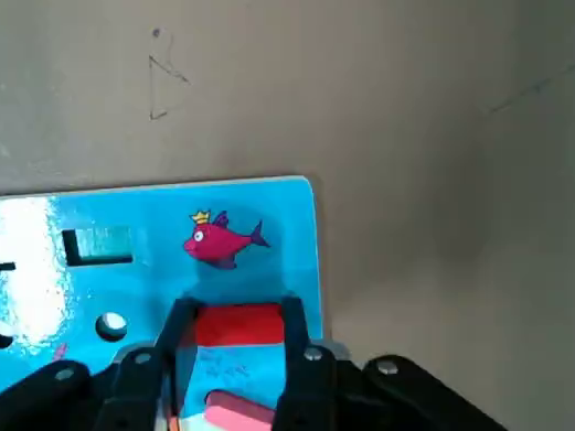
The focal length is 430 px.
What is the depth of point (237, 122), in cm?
15.3
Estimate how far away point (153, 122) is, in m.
0.153
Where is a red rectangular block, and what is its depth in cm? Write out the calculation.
Pixel: (243, 325)
Edges: (236, 305), (238, 345)
Size in pixels = sqrt((238 - 236)**2 + (345 - 305)**2) = 40 px
Actual size ~ 1.4 cm
Distance = focal length * actual size / size in pixels = 430 * 1.4 / 40 = 15.1 cm
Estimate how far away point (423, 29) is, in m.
0.146
